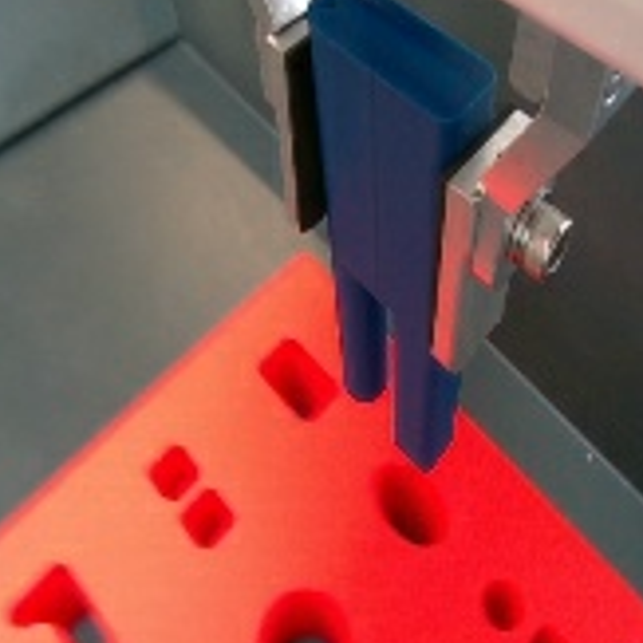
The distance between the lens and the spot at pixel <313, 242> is 42.6 centimeters.
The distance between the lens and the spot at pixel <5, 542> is 27.1 centimeters.
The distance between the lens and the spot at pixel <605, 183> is 30.3 centimeters.
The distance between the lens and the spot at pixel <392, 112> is 11.4 centimeters.
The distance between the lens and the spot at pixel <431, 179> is 11.4 centimeters.
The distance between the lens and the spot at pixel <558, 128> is 10.1 centimeters.
